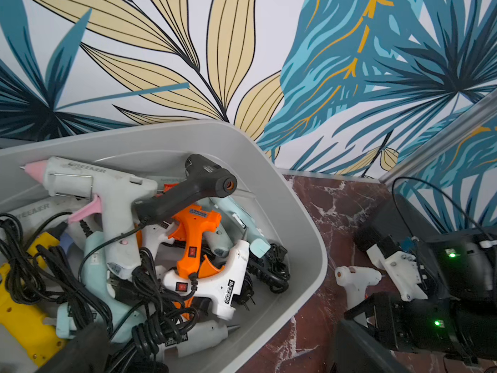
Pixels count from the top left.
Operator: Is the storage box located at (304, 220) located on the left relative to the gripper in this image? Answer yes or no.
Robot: no
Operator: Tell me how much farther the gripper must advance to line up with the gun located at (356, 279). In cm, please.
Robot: around 25.6 centimetres
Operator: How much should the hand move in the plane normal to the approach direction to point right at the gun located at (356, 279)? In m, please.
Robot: 0.244 metres right and 0.230 metres down
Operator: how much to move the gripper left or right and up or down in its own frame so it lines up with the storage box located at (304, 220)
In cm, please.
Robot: 14.5 centimetres right and 13.3 centimetres down
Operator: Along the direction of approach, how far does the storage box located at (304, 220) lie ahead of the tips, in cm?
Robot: around 28.7 centimetres
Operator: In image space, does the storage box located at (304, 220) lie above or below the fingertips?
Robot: above
